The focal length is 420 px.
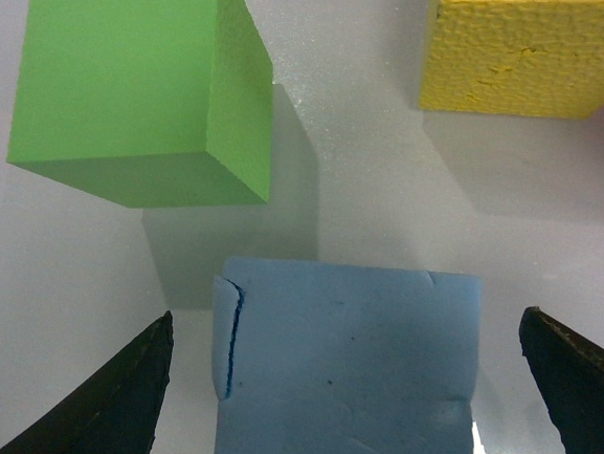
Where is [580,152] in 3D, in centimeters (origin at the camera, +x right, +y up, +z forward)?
(10.4, 2.8, 15.6)

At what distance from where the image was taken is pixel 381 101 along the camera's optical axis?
6.80 inches

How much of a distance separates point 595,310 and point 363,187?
93 mm

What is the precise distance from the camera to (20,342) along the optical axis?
0.596 ft

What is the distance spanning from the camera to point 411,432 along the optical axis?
89 millimetres

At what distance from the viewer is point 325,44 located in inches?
7.14

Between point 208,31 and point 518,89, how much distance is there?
0.336ft

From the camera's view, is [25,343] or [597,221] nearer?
[597,221]

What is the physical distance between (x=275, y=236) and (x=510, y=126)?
101 millimetres

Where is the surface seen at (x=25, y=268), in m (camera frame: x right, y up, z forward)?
(-0.127, -0.019, 0.187)

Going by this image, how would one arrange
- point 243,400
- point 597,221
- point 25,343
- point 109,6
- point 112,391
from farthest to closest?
point 25,343 > point 597,221 > point 109,6 > point 243,400 > point 112,391

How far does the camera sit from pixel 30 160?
0.115m

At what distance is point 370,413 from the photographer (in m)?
0.091

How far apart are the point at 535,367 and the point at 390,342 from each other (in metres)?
0.035

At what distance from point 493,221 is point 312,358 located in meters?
0.099

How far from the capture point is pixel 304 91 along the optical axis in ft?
0.589

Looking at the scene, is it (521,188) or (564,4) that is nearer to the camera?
(564,4)

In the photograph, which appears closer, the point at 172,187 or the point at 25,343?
the point at 172,187

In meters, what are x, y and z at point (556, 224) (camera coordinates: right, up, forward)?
(0.094, 0.001, 0.154)

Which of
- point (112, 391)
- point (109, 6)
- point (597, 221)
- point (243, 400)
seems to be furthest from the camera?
point (597, 221)

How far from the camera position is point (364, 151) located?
6.71 inches

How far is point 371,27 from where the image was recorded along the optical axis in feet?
0.587

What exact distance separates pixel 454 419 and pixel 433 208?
0.090m
